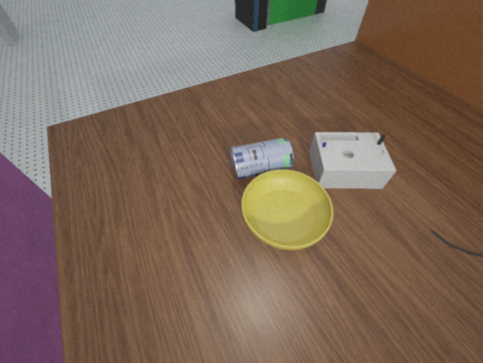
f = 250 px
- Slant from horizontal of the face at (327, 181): 90 deg
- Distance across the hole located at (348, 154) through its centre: 2.2 cm
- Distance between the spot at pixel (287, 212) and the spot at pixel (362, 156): 18.2 cm
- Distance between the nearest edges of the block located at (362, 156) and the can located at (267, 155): 4.7 cm
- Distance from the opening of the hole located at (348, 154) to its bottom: 1.3 cm
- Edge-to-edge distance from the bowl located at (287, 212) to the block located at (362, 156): 1.9 cm
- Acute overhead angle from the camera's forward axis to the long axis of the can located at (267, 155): 76 deg
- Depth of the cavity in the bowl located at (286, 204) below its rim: 3.3 cm
